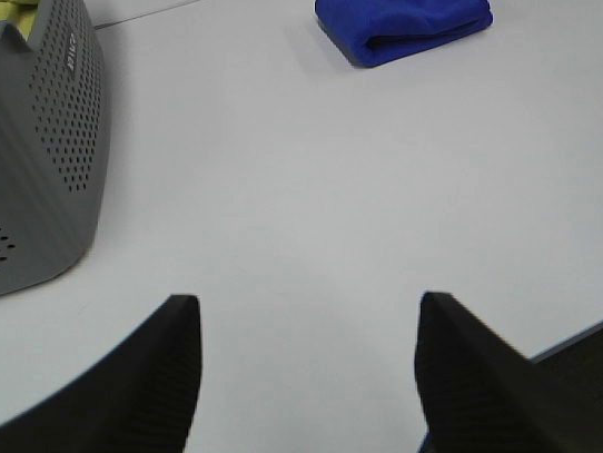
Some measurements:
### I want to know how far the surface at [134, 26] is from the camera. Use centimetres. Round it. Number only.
66

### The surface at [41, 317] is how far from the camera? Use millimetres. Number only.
421

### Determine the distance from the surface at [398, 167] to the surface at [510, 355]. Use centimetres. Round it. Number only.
40

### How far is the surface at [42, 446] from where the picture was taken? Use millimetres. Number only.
67

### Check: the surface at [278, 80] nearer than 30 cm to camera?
Nope.

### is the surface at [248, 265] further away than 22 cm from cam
Yep.

